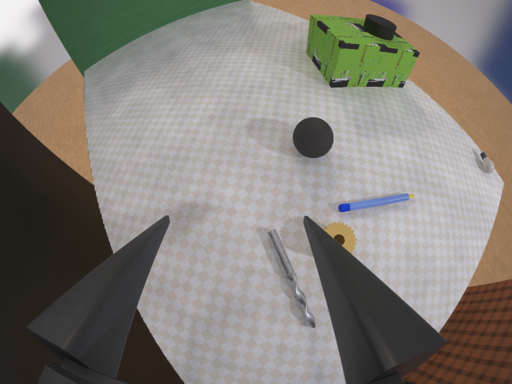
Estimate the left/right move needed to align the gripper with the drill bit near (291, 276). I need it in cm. 4.4 right
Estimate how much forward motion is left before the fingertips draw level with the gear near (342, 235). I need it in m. 0.010
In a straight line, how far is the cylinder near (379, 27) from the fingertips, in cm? 32.1
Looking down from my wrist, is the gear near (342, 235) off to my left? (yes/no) no
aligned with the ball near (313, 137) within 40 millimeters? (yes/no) no
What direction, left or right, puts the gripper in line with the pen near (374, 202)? right
